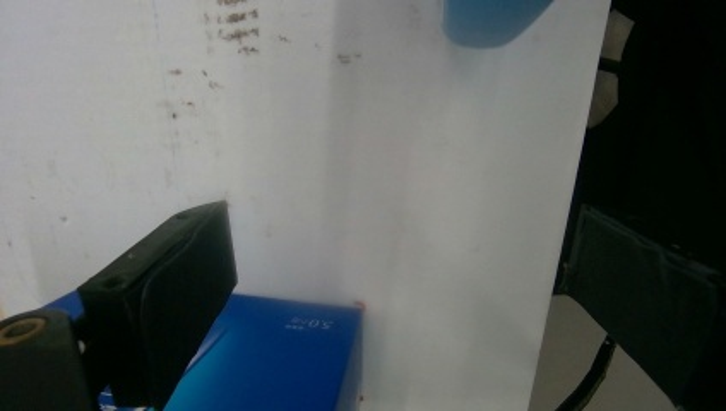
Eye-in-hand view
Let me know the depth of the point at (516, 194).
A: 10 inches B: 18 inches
A

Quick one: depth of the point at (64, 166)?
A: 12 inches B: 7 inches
A

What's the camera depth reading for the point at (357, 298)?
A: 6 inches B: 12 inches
B

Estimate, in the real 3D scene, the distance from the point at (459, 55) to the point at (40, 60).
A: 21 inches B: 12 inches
B

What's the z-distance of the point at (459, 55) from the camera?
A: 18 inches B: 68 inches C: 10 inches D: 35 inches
C

